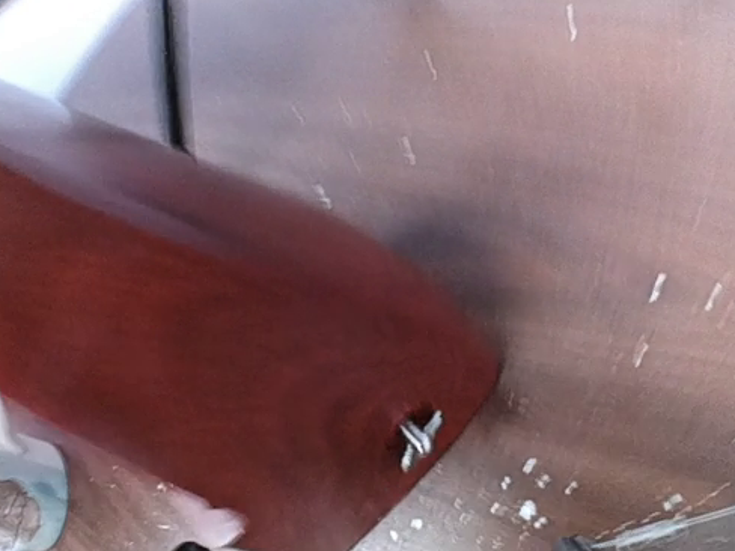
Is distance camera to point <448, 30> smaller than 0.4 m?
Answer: Yes.
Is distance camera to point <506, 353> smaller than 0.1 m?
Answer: No.
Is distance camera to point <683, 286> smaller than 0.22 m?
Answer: Yes.
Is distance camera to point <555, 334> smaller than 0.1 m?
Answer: No.
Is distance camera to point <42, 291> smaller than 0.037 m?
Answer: No.
